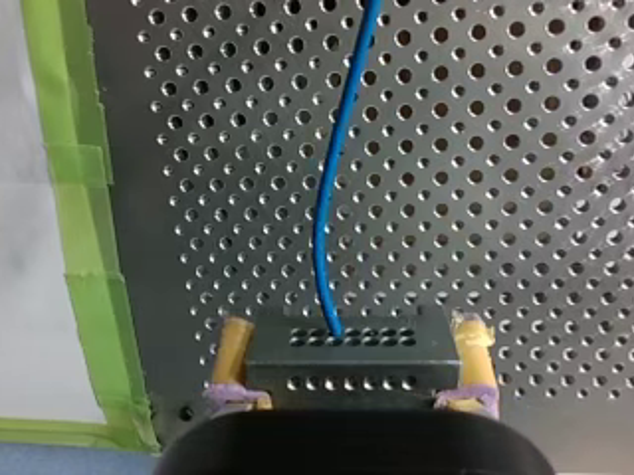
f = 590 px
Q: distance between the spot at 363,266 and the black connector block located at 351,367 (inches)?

Looks like 10.8in.

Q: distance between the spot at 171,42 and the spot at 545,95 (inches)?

Looks like 8.1in.

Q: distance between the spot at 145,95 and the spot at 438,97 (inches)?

Looks like 6.7in.

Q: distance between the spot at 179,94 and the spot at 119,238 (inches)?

Looks like 4.3in.

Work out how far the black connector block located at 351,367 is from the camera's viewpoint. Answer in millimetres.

100mm.

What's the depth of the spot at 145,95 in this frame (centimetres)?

Maybe 35.9cm.

